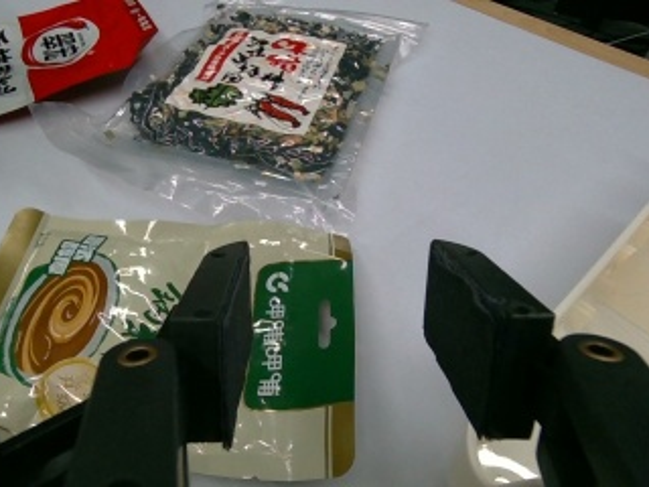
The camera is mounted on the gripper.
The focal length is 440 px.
**Question:** Pixel (x=138, y=266) is how far from the camera?
a: 46.5 cm
b: 21.9 cm
**Answer:** b

**Question:** Pixel (x=151, y=92) is how far from the camera?
a: 123.0 cm
b: 47.8 cm
c: 29.8 cm
d: 76.7 cm
**Answer:** c

**Question:** Pixel (x=134, y=165) is how far from the camera?
a: 5.7 cm
b: 27.1 cm
c: 12.5 cm
d: 2.6 cm
**Answer:** b

**Question:** Pixel (x=325, y=443) is how far from the camera?
a: 16.5 cm
b: 30.4 cm
c: 9.0 cm
**Answer:** a

**Question:** Pixel (x=130, y=390) is how far from the camera?
a: 10.3 cm
b: 5.9 cm
c: 3.4 cm
**Answer:** b

**Question:** Pixel (x=455, y=453) is how far from the camera?
a: 51.4 cm
b: 85.9 cm
c: 30.7 cm
d: 18.4 cm
**Answer:** d

**Question:** What is the Euclidean distance between pixel (x=455, y=453) and pixel (x=130, y=390)?
a: 31.9 cm
b: 16.3 cm
**Answer:** b

**Question:** For this image, determine the depth of pixel (x=114, y=242).
a: 46.7 cm
b: 22.8 cm
c: 11.1 cm
**Answer:** b

